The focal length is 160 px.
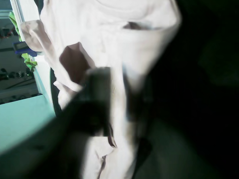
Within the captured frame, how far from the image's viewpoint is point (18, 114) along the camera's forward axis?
87.4cm

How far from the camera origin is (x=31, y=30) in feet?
1.21

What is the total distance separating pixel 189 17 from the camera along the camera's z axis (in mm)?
95

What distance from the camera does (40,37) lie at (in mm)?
360

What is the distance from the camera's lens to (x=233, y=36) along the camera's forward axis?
0.256 ft

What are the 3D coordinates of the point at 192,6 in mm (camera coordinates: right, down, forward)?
(43, -48, 92)

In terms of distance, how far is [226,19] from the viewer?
7.9 centimetres

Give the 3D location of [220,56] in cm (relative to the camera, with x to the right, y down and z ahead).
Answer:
(5.5, -1.8, 8.6)

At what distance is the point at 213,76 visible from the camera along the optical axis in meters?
0.09

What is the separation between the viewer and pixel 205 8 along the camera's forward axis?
0.282 feet

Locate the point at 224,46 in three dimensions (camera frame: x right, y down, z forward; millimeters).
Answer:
(55, -23, 83)

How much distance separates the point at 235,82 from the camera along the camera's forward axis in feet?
0.27
